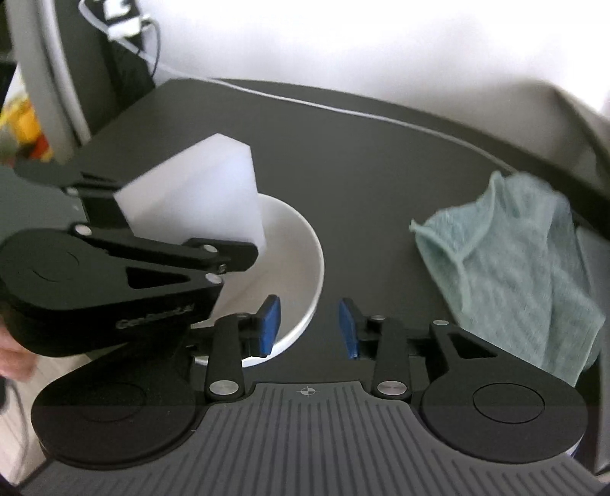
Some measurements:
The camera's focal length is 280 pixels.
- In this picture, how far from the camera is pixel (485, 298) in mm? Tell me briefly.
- About 204mm from the camera.
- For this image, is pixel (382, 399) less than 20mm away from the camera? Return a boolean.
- False
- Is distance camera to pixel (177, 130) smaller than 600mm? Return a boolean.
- True
